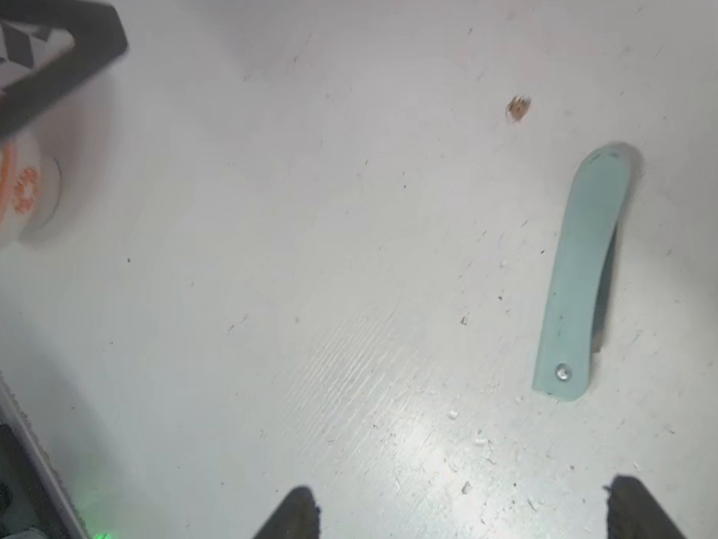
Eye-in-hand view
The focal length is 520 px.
Question: Camera-to-spot at x=290, y=179 range? Use inches. A rough figure will do. Return JSON.
Answer: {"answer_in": 11}

Question: How much distance separates the camera from the spot at x=257, y=95? Use inches. A rough figure will do. Return JSON.
Answer: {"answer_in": 11}

Question: What's the length of the vector from the spot at x=451, y=522 to the spot at x=185, y=446? Use inches. A rough figure will do. Return JSON.
Answer: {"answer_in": 6}

Question: Does the spot at x=517, y=488 or the spot at x=185, y=446 sit farther from the camera? Return JSON.
Answer: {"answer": "spot at x=185, y=446"}

Question: I'm wondering how far the spot at x=422, y=346 is from the spot at x=290, y=179. Use inches. A rough figure will do. Return JSON.
Answer: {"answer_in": 4}

Question: Let me know the depth of the spot at x=422, y=346. Use inches. A rough figure will do. Return JSON.
Answer: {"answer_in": 9}

Question: The spot at x=389, y=122 from the spot at x=517, y=488, distance? Use inches. A rough figure will do. Return JSON.
Answer: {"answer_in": 6}

Question: What is the distance between the camera and the spot at x=451, y=522? Use inches. A rough figure will do. Return JSON.
Answer: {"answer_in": 9}

